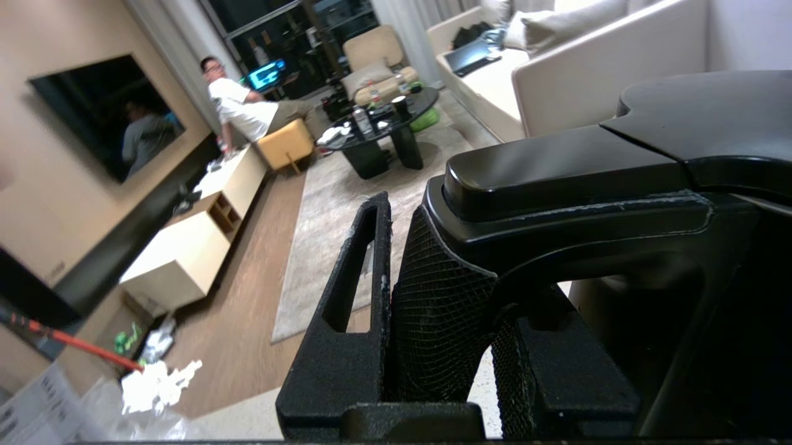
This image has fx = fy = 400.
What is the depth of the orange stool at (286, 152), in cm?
348.7
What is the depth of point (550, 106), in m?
1.737
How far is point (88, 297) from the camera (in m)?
2.139
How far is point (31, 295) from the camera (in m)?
1.875
